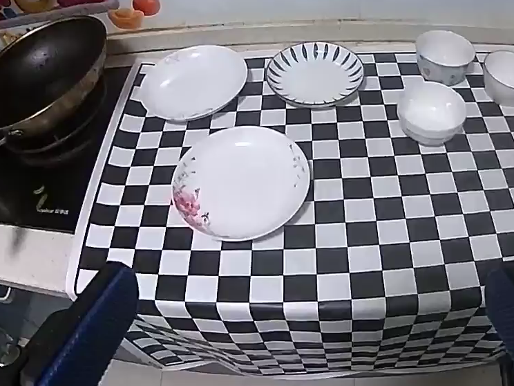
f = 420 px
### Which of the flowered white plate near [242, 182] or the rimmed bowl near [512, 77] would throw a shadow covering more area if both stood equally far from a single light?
the flowered white plate

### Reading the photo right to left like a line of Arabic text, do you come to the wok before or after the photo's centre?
after

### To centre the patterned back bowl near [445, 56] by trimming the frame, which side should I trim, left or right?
left

